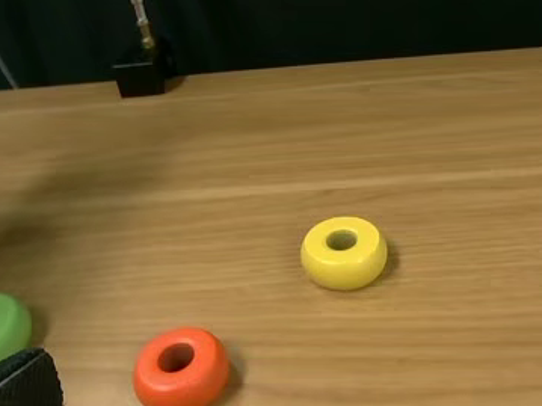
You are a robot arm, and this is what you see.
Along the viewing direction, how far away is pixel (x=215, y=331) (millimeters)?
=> Around 322 mm.
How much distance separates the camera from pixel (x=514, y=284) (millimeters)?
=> Estimated at 309 mm.
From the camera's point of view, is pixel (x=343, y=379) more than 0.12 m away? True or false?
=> true
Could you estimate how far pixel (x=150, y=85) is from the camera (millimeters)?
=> Roughly 598 mm from the viewpoint.
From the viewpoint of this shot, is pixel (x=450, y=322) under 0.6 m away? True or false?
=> true
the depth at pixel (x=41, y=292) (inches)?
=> Approximately 14.7 in.
